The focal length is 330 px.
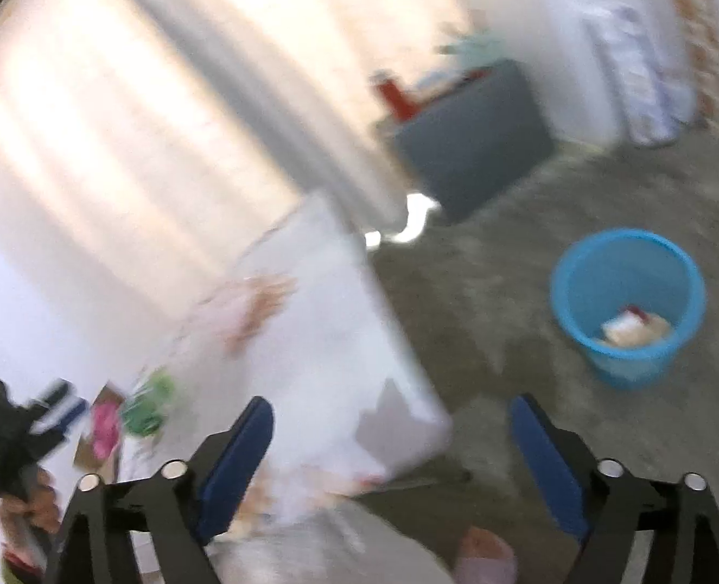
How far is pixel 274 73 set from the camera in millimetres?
902

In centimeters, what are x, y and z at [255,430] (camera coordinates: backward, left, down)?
(-9.6, 3.4, 4.3)

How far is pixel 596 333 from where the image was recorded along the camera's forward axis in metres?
0.531

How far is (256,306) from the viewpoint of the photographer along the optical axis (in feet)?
1.640

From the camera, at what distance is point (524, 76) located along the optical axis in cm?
83.5

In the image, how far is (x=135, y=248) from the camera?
3.679 feet

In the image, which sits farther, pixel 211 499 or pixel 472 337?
pixel 472 337

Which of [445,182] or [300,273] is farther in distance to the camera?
[445,182]

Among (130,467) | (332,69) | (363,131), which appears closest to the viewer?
(130,467)

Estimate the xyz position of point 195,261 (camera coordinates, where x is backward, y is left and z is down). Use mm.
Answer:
(-1208, 650, -126)

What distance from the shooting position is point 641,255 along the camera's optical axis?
1.382 ft

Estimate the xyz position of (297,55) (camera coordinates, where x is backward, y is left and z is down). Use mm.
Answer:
(-925, 232, -811)

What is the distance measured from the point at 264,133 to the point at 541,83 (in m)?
1.010

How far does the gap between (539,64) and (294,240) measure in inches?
42.08

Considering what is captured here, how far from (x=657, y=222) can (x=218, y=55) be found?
4.529 ft

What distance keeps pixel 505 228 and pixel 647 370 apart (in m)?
0.681

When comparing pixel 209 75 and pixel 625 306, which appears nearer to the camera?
pixel 625 306

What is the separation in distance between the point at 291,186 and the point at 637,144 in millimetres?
1265

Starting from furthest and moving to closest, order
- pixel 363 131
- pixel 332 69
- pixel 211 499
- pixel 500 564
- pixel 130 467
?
pixel 363 131 > pixel 332 69 > pixel 130 467 > pixel 500 564 > pixel 211 499

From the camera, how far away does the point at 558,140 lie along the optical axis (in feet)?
3.477

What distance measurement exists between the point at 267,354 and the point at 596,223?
885 millimetres

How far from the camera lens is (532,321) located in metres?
0.710

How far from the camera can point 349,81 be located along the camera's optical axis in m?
1.041
